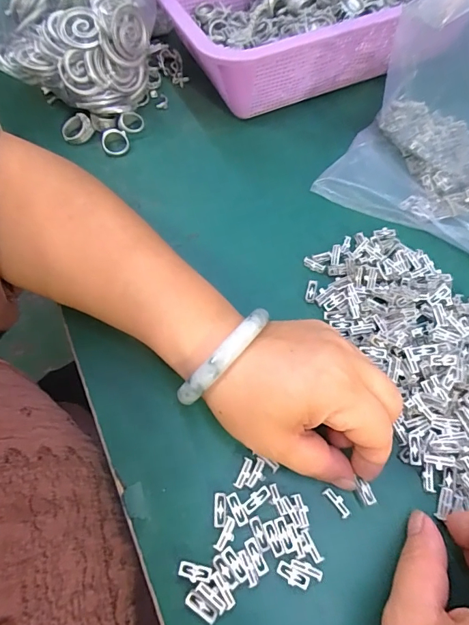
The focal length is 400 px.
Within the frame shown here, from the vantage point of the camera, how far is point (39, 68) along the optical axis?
0.336 metres

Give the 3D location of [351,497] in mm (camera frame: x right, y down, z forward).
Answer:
(64, 102, 227)

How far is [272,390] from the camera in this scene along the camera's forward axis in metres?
0.192

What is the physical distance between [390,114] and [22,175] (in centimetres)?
30.5

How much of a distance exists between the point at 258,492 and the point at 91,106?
339mm

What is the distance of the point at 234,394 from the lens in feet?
0.652

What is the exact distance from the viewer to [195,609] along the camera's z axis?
8.11 inches

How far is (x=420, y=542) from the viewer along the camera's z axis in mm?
201

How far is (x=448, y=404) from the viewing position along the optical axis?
0.791 feet

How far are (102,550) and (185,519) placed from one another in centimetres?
4.4

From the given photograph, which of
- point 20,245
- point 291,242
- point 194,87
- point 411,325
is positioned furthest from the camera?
point 194,87

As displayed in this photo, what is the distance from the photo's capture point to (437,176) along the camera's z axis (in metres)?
0.319

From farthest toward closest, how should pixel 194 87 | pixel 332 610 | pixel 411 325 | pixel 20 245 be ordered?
pixel 194 87 → pixel 411 325 → pixel 20 245 → pixel 332 610

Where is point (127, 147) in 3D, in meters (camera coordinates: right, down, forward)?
(-0.095, -0.148, 0.351)

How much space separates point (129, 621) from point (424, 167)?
37.0 centimetres

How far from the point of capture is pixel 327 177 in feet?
1.070

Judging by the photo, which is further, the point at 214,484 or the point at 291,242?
the point at 291,242

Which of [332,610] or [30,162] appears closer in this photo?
[332,610]

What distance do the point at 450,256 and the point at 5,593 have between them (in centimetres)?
32.2

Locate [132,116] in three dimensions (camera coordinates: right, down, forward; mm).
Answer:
(-94, -181, 362)

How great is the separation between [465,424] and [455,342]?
4.9 cm

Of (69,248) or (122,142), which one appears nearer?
(69,248)

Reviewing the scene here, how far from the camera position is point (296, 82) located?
34.8 cm
